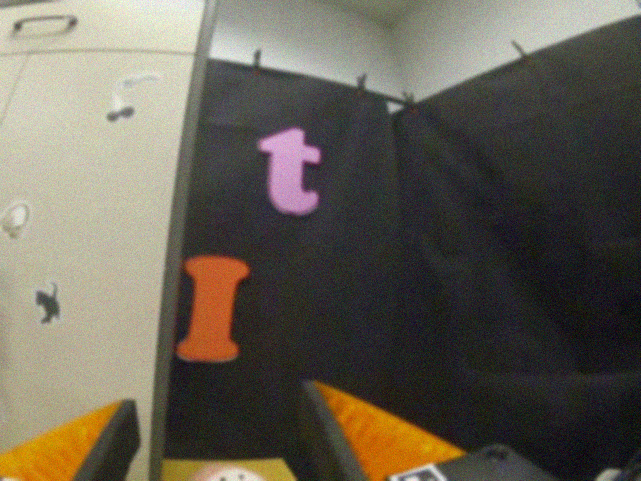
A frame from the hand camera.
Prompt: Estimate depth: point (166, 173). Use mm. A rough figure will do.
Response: 414 millimetres

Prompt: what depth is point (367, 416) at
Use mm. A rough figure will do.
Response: 119 millimetres

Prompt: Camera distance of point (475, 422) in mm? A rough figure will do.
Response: 826 millimetres

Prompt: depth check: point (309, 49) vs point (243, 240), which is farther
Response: Point (309, 49)

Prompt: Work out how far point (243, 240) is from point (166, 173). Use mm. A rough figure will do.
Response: 542 millimetres

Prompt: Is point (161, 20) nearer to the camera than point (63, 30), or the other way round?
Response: Point (63, 30)

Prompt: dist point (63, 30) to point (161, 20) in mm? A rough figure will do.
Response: 165 millimetres

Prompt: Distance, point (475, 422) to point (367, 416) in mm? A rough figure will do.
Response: 970 millimetres

